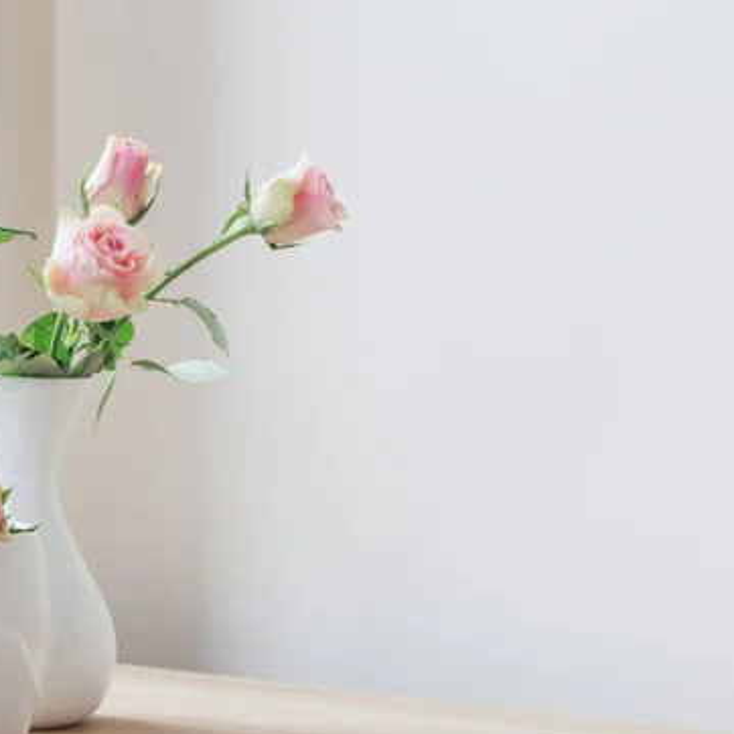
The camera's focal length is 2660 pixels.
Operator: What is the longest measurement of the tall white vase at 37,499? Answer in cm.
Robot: ~19 cm
